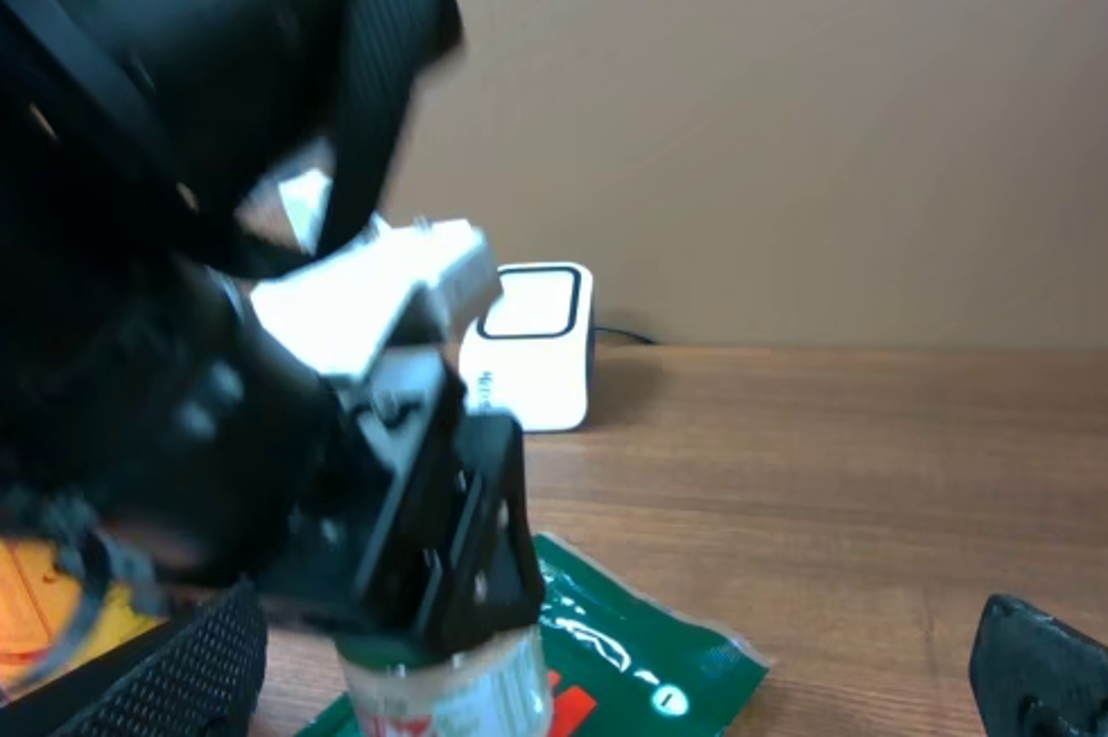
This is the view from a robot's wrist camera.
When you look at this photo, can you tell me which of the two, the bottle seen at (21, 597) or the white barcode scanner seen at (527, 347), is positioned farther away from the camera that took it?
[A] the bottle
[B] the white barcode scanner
B
